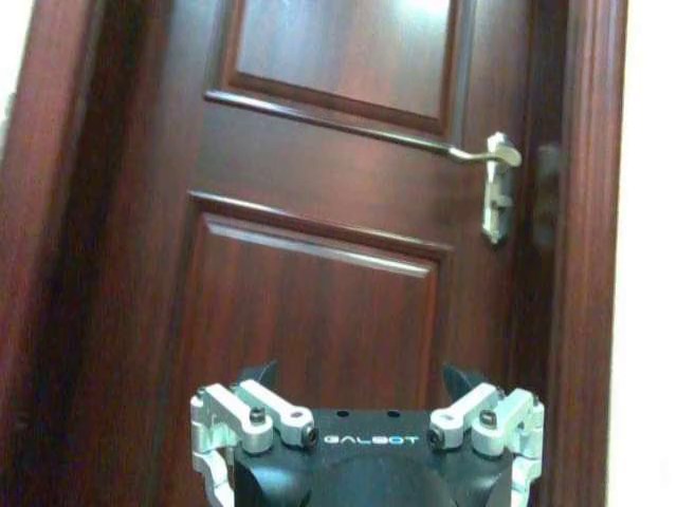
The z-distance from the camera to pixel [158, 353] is 0.526 m.
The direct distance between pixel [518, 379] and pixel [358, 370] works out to 0.253 m.
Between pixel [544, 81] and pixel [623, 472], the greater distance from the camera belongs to pixel [544, 81].
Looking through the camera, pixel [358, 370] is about 0.549 m away.
